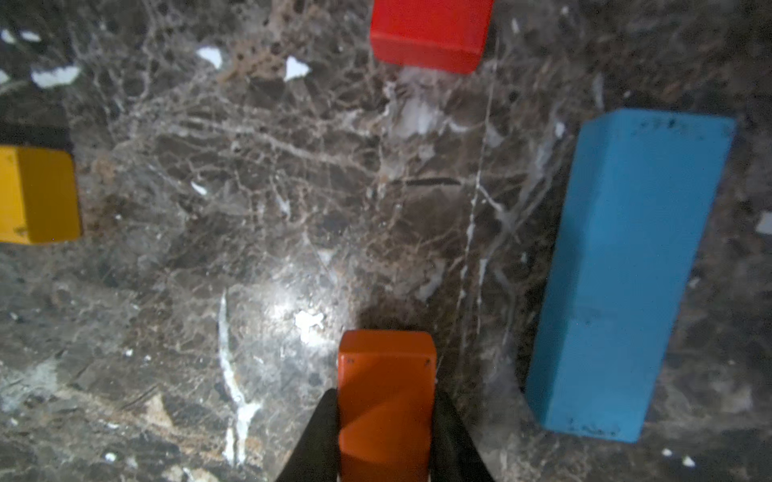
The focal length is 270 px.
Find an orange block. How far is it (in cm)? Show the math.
Pixel: (387, 362)
Edges: (338, 405), (433, 406)
Span in the image = √((433 - 338)² + (406 - 405)²) = 95 px
Actual span ≈ 2.9 cm
Depth = focal length · actual span / span in the image = 270 · 2.9 / 95 = 8.2 cm
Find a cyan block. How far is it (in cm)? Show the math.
Pixel: (649, 158)
Edges: (576, 434), (662, 112)
Span in the image = √((662 - 576)² + (434 - 112)²) = 333 px
Actual span ≈ 8.6 cm
Depth = focal length · actual span / span in the image = 270 · 8.6 / 333 = 7.0 cm
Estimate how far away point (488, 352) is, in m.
0.095
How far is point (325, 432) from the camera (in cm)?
7.3
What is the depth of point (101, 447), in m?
0.121
